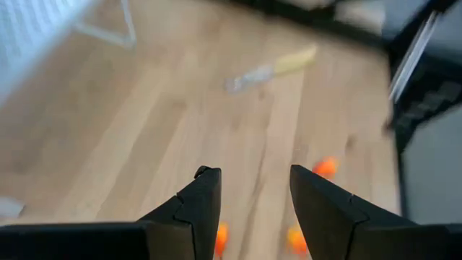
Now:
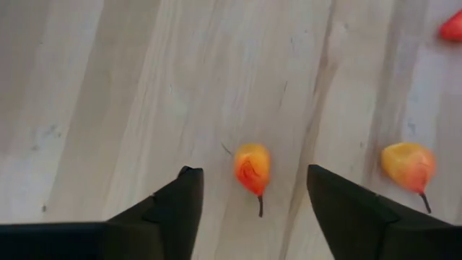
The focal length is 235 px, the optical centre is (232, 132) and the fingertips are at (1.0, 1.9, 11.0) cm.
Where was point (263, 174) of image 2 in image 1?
[224, 241]
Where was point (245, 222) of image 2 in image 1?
out of view
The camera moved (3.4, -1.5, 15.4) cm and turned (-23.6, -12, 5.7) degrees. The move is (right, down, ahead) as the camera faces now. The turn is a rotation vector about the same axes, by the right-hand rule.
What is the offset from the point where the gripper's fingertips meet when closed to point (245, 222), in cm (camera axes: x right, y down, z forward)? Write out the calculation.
Match in image 1: out of view, so can't triangulate
Depth ≈ 17.5 cm
Right of the camera = (x - centre x) * depth / focal length = (245 - 232) * 17.5 / 235 = 1.0 cm
Down from the camera = (y - centre y) * depth / focal length = (222 - 132) * 17.5 / 235 = 6.7 cm
Offset = (right, down, depth) - fingertips = (1.0, 6.7, 17.5) - (1.0, 1.9, 11.0) = (0.0, 4.8, 6.5) cm
Between the fingers? no
